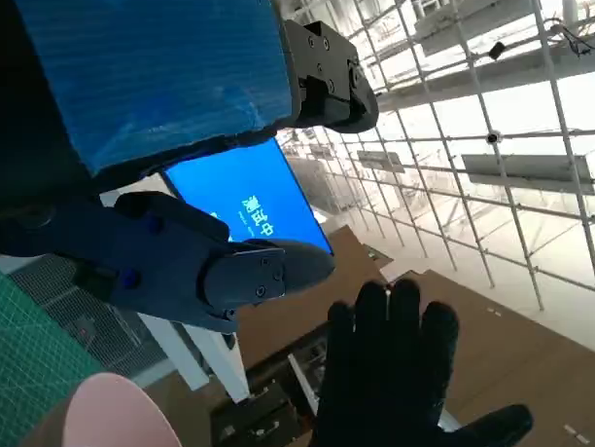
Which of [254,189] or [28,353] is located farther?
[254,189]

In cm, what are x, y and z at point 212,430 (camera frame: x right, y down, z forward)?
(-70.4, 171.5, 311.4)

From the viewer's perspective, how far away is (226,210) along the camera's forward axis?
121.2 centimetres

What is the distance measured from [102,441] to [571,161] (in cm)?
313.6

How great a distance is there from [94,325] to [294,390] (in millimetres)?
2381

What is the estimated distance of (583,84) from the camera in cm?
230.5

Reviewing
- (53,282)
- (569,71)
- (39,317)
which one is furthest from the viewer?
(569,71)

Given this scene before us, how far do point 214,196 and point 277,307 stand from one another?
103.28 inches

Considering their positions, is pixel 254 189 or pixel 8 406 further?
pixel 254 189

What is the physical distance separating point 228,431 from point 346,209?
3.373m

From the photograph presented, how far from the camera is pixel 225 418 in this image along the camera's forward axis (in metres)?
3.177

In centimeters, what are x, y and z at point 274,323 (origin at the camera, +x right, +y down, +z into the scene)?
(-21.4, 94.4, 358.1)

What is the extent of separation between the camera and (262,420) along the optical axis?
3026mm

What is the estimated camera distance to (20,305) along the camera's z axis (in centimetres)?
43.5

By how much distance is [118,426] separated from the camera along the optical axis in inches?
12.30

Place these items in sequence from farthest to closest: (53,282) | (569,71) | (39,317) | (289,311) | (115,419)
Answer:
(289,311)
(569,71)
(53,282)
(39,317)
(115,419)

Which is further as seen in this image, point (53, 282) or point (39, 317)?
point (53, 282)

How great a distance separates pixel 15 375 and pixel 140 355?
3.340ft

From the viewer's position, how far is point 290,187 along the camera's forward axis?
4.257ft

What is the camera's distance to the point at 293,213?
1316 millimetres

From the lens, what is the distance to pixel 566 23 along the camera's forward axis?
7.039ft

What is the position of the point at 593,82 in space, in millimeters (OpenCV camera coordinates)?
(1769, -843, 2253)

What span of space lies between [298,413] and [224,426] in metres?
0.631
